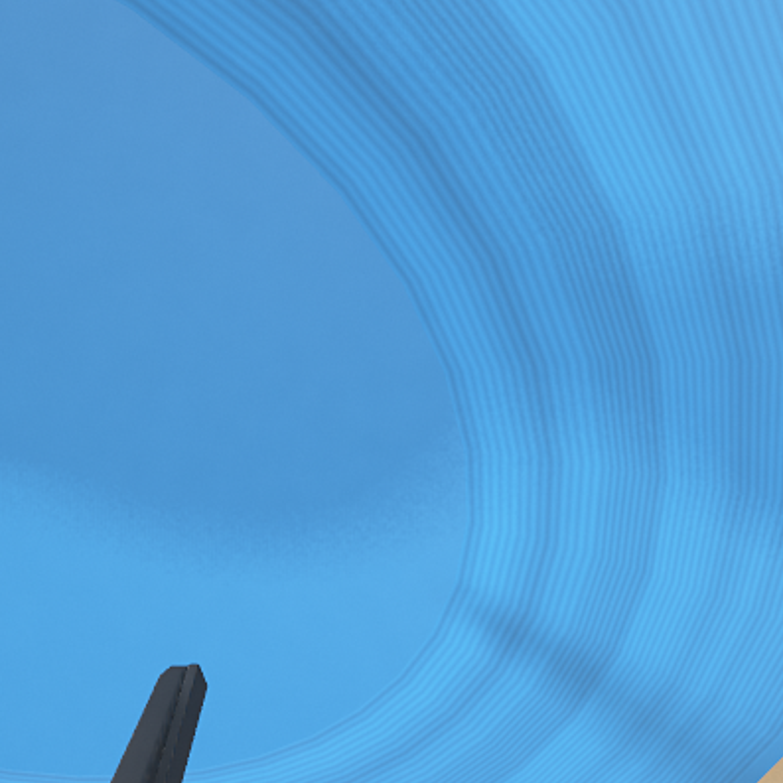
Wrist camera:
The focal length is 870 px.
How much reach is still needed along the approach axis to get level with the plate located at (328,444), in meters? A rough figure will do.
~0.03 m

